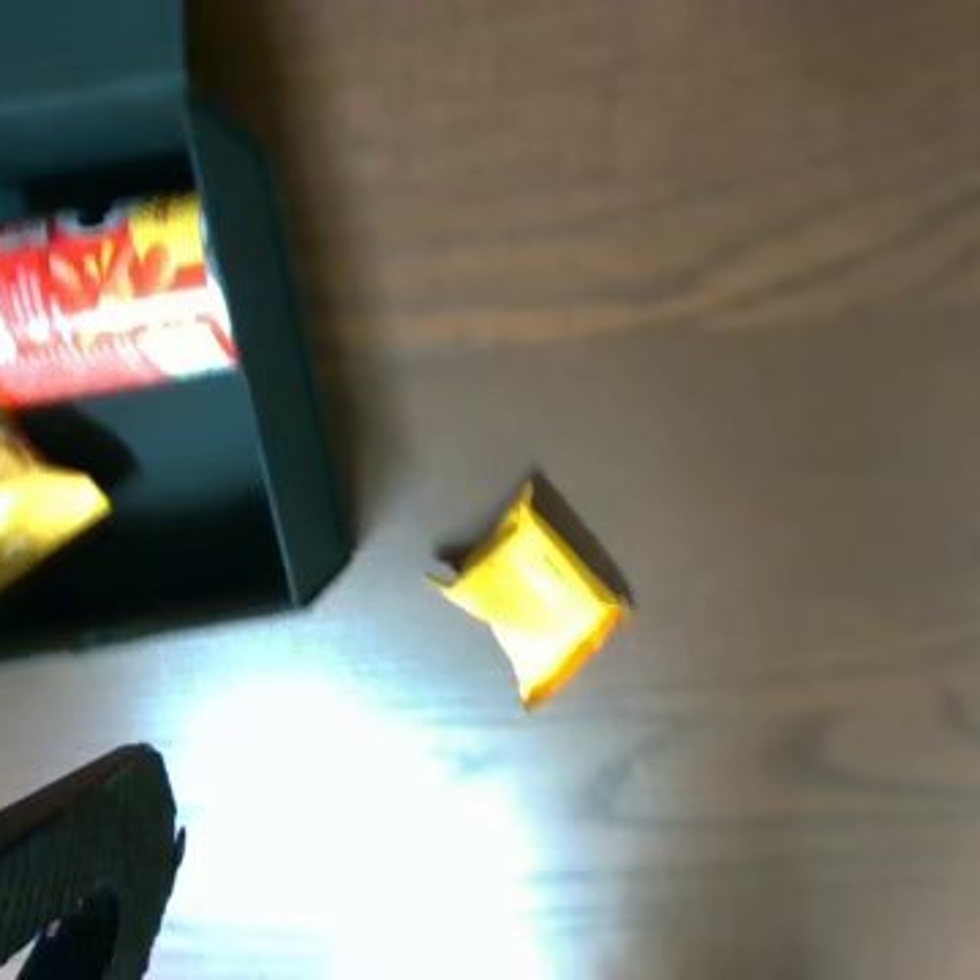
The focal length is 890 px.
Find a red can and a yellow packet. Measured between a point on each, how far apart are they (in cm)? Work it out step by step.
Red can: at (72, 308), depth: about 30.1 cm
Yellow packet: at (12, 504), depth: about 33.9 cm
Gap across the image: about 8.2 cm
Depth gap = 33.9 - 30.1 = 3.8 cm
Straight-line distance = sqrt(gap across the image^2 + depth gap^2) = sqrt(8.2^2 + 3.8^2) = 9.0 cm
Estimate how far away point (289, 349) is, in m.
0.353
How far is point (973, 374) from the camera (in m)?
0.394
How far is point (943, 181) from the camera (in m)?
0.382
